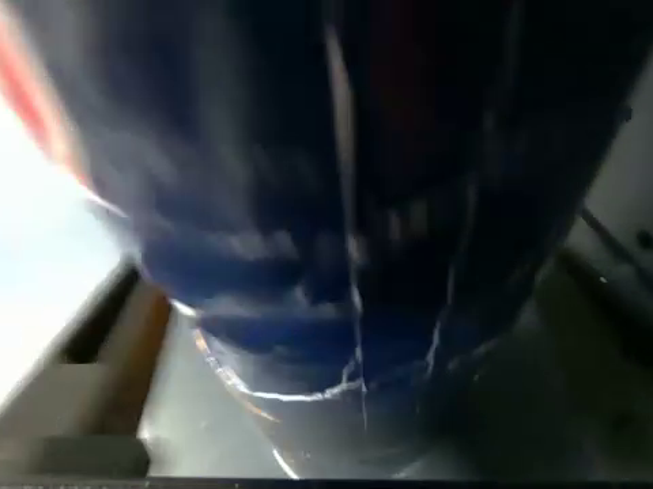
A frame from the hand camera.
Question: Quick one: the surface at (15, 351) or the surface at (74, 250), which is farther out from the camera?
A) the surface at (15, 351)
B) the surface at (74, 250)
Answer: B

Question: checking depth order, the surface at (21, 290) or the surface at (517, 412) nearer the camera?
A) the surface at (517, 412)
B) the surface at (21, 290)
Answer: A

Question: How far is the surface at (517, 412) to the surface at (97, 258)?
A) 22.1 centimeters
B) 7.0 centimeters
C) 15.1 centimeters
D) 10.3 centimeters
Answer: A

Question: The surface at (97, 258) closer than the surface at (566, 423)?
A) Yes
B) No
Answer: B

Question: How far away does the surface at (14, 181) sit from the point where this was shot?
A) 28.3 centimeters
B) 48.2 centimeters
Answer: A

